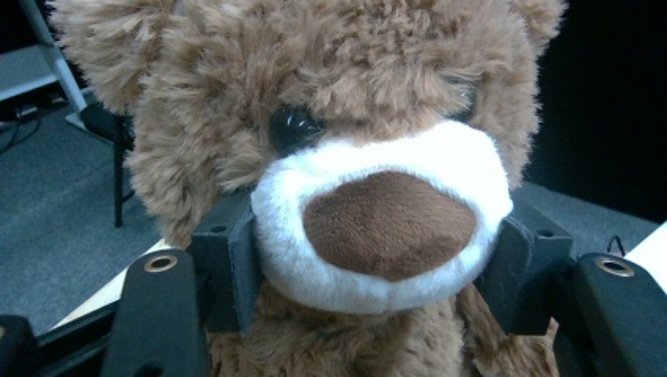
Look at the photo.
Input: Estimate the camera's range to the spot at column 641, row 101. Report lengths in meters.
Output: approx. 1.027 metres
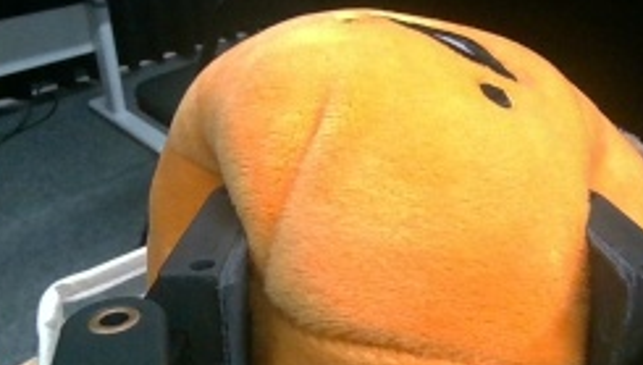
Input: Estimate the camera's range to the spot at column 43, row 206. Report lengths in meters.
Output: approx. 1.575 metres
